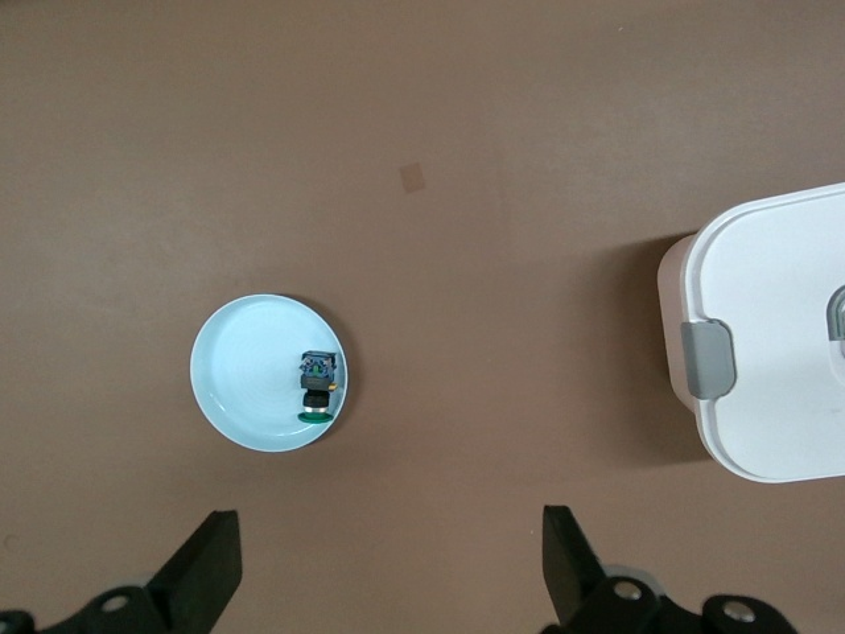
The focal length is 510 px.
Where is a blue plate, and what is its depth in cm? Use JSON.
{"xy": [251, 344], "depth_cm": 60.0}
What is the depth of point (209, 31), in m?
0.559
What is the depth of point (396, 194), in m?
0.569
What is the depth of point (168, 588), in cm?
11.3
